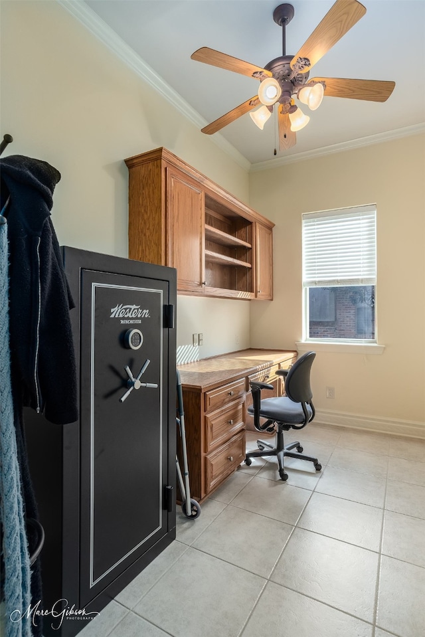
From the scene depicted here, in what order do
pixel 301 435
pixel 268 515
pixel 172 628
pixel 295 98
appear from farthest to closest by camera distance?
pixel 301 435 > pixel 295 98 > pixel 268 515 > pixel 172 628

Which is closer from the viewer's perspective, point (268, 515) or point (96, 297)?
point (96, 297)

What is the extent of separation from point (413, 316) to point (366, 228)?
1104mm

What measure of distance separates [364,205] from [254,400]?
8.57 feet

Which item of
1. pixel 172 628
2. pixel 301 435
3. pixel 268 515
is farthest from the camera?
pixel 301 435

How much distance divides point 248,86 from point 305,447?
3308 mm

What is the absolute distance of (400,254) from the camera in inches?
136

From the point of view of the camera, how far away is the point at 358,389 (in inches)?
144

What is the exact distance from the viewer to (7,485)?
78 centimetres

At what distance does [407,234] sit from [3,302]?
3788 mm

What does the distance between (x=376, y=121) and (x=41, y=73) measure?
3084mm

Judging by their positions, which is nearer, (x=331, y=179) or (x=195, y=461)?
(x=195, y=461)

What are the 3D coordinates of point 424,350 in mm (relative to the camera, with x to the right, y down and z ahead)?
(2216, 334, 3369)

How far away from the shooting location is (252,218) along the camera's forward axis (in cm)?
361

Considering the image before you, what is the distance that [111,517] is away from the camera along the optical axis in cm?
142

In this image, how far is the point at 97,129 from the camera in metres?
2.12

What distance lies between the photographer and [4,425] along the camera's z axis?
2.61ft

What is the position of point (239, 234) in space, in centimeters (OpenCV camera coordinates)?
(32, -99, 379)

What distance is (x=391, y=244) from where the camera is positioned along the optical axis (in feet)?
11.5

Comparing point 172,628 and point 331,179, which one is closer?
point 172,628

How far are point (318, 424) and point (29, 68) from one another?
3983 mm

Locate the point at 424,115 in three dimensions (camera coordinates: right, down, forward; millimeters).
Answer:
(2097, -2008, 3178)

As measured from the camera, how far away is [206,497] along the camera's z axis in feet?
7.26
